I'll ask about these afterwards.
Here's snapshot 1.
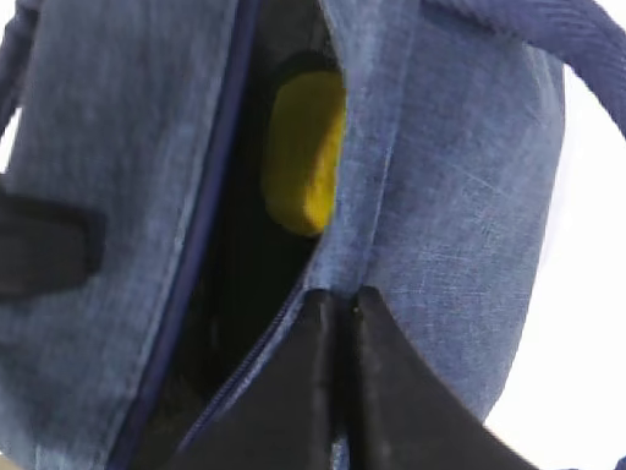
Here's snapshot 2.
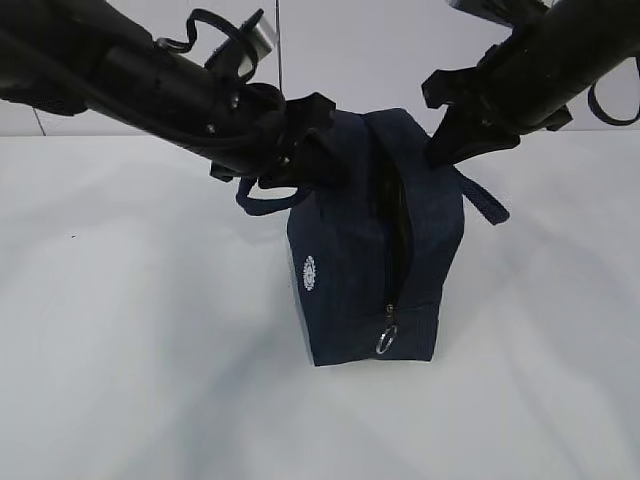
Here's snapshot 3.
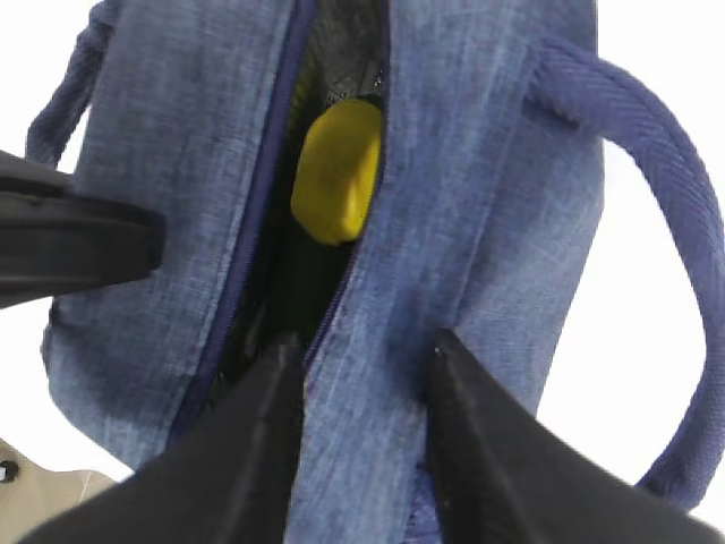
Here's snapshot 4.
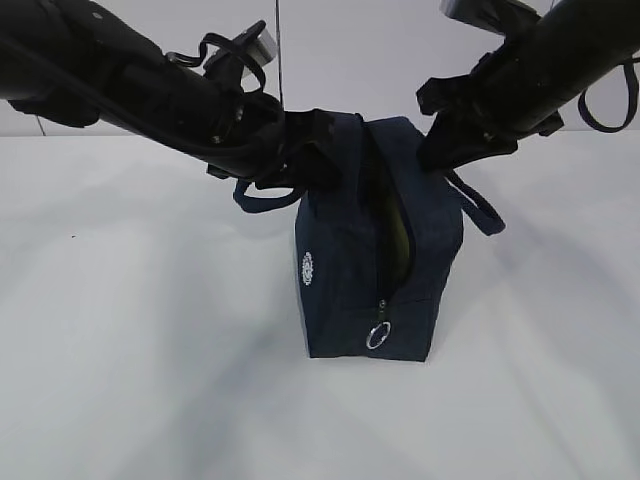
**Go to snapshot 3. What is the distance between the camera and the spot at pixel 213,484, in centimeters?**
6.7 centimetres

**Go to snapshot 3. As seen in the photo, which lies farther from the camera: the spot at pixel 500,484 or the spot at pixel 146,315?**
The spot at pixel 146,315

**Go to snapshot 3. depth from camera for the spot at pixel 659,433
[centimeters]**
27.6 centimetres

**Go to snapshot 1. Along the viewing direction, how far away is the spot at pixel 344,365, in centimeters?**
10.9 centimetres

